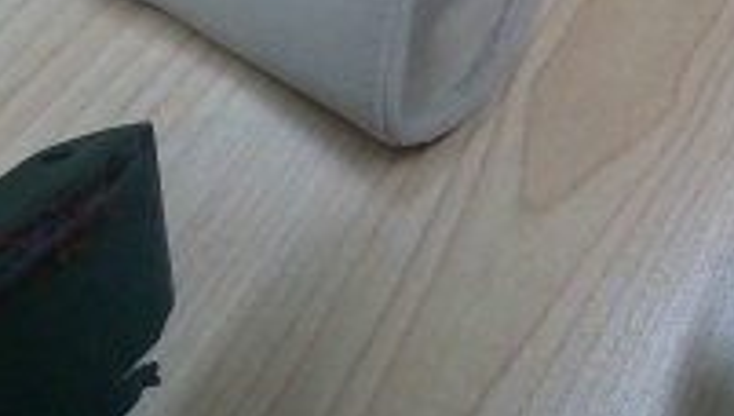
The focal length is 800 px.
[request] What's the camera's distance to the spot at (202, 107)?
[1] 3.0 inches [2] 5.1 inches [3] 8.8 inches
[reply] 2
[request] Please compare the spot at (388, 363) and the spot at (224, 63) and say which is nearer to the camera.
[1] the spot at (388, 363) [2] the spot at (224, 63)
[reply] 1
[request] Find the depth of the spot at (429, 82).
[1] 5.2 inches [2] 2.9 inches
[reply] 1
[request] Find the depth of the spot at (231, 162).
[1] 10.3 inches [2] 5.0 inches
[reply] 2
